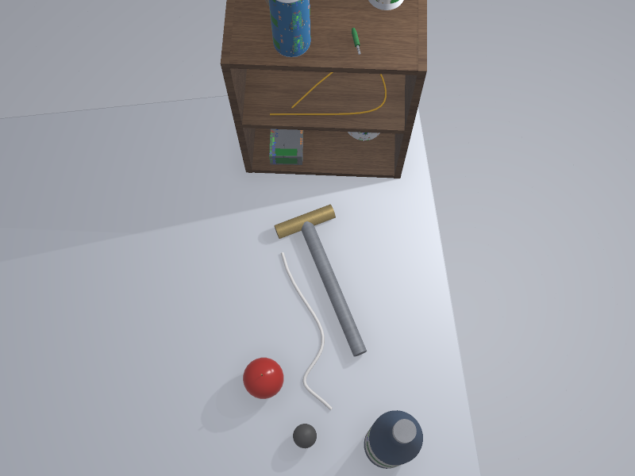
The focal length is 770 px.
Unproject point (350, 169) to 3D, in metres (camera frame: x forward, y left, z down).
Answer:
(1.430, -0.061, -0.128)

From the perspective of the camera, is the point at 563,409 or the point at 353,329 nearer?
the point at 353,329

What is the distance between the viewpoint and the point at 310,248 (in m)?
1.37

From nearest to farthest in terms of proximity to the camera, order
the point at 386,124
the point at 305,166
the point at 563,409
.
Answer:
1. the point at 386,124
2. the point at 305,166
3. the point at 563,409

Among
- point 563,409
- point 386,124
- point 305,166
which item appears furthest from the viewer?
point 563,409

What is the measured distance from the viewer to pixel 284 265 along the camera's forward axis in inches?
54.33

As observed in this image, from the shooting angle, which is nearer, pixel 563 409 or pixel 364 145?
pixel 364 145

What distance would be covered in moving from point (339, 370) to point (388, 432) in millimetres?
274

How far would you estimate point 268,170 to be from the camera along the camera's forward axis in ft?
4.69

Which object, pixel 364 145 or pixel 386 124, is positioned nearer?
pixel 386 124

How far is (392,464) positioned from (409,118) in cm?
52.7

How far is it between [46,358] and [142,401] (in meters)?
0.19

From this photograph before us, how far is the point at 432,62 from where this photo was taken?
2.30m

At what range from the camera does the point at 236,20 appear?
3.613 feet

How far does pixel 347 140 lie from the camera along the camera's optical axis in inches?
57.04

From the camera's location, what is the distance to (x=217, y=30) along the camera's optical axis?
2335 millimetres

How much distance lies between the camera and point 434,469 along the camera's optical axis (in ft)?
4.17

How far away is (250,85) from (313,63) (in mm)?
226

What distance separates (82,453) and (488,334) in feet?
3.73

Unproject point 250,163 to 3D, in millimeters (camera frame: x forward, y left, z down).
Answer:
(1399, 122, -137)

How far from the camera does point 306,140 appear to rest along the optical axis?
1.45 metres

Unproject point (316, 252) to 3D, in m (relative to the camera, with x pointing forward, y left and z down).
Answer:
(1.366, 0.002, 0.026)

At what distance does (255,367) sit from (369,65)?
20.67 inches
